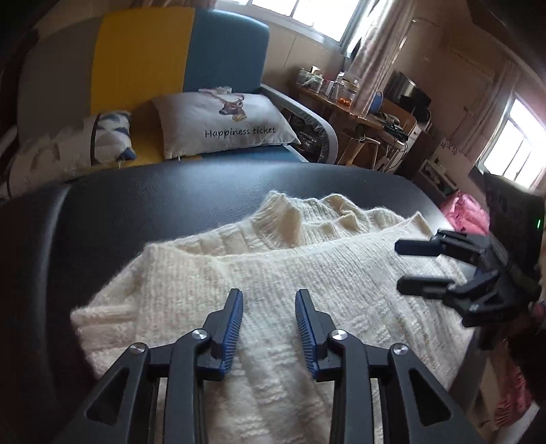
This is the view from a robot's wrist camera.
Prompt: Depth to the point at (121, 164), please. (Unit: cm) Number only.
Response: 44.3

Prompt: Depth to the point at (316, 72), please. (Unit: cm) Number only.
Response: 108.3

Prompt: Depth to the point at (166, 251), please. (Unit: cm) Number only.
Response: 13.0

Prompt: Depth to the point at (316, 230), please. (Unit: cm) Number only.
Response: 22.3

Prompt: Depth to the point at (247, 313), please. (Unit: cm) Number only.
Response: 12.0

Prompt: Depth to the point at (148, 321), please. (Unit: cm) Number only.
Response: 9.8

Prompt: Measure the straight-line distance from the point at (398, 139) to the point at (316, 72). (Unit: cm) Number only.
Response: 89.6

